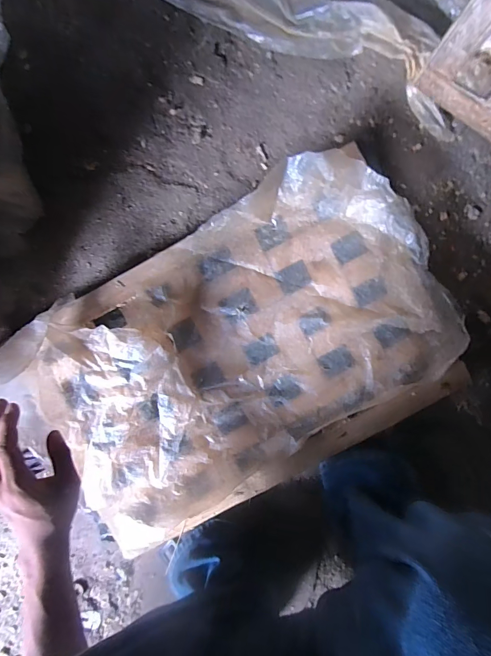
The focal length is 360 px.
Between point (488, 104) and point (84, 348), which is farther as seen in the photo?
point (84, 348)

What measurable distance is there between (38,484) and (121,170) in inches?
16.01

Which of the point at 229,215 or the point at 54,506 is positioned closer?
the point at 54,506

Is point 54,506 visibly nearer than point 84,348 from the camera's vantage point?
Yes

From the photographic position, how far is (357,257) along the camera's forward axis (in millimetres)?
481

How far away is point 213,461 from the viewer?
0.485 metres

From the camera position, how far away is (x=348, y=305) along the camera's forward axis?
48.3cm

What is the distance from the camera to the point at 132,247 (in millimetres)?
507

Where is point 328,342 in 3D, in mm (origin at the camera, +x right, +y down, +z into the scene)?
(110, 21, 480)

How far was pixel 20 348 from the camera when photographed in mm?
415

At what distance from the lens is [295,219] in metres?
0.484

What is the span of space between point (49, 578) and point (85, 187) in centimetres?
47.1

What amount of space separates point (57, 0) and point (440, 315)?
2.121ft

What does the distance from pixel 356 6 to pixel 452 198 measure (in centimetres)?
26.1

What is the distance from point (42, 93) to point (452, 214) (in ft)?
1.868

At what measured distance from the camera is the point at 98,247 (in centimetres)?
49.9

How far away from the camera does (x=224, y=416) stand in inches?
19.27

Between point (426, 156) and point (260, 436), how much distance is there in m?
0.440

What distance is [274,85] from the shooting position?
1.660 ft

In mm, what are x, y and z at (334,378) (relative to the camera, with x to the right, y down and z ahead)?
(119, 71, 483)

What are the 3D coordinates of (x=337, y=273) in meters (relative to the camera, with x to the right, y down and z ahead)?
(0.120, -0.068, 0.480)
